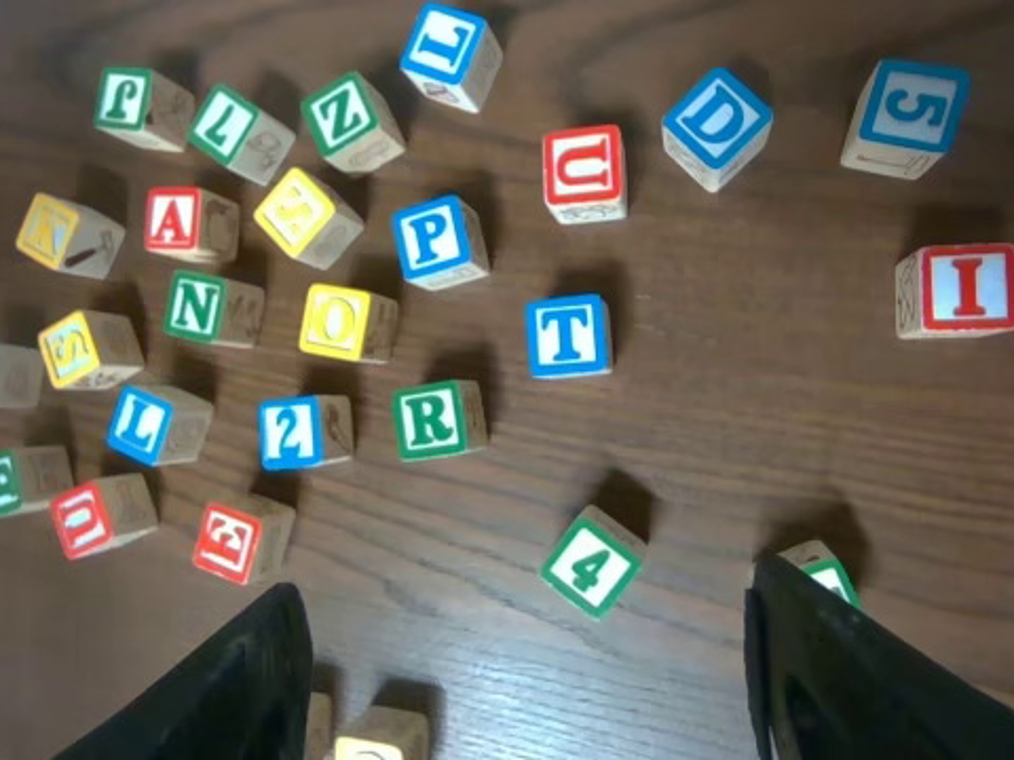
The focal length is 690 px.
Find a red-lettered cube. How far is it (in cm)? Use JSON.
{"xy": [960, 302], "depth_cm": 23.3}
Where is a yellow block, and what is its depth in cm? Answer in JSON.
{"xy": [296, 210], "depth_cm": 29.9}
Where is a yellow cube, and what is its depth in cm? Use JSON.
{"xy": [349, 328], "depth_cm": 29.1}
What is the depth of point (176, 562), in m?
0.34
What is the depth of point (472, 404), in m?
0.29
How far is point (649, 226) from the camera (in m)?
0.29
